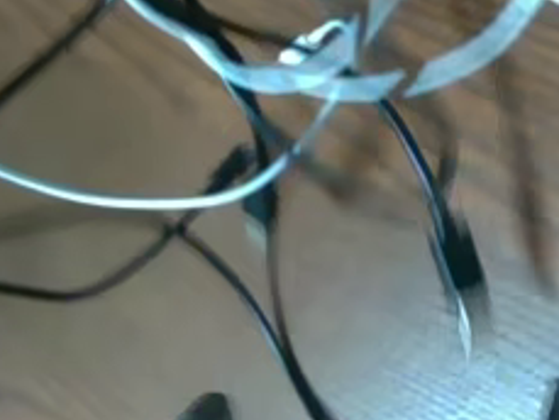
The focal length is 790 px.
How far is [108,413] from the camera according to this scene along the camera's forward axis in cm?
42.9

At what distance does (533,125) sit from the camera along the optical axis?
289mm

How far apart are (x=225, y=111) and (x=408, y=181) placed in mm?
108

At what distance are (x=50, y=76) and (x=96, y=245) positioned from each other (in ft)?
0.348

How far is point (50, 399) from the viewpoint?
18.11 inches

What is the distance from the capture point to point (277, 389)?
1.185ft

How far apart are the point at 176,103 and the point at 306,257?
4.39 inches

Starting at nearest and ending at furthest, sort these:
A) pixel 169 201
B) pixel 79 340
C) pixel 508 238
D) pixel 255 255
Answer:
1. pixel 508 238
2. pixel 255 255
3. pixel 169 201
4. pixel 79 340

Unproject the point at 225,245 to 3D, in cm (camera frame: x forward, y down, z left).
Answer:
(38.3, 1.7, 2.4)

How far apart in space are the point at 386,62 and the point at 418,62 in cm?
1.5

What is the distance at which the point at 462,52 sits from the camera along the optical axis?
0.308m

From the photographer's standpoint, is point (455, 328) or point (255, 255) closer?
point (455, 328)

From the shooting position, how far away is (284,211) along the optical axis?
0.362 meters

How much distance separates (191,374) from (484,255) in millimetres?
165

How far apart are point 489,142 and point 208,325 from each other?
16.6 cm

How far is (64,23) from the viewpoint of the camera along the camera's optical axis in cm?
46.5

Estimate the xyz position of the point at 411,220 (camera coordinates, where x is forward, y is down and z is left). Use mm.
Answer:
(320, 4, -54)

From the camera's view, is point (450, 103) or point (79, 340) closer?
point (450, 103)

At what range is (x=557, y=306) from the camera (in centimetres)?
28.1

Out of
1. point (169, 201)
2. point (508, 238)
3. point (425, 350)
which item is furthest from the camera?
point (169, 201)

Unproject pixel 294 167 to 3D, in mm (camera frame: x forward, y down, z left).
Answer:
(359, -19, -8)

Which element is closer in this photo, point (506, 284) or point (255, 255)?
point (506, 284)

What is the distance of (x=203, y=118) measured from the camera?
1.293 feet
